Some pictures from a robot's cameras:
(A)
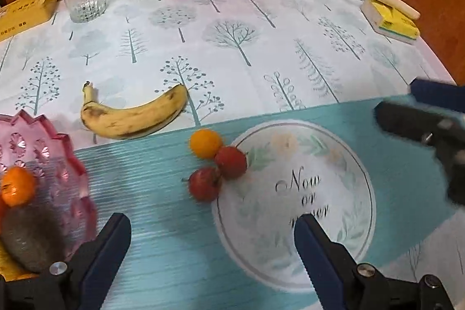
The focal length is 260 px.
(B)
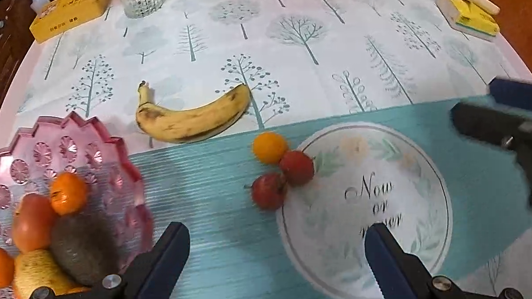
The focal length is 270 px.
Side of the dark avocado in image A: left.
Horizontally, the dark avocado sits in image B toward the left.
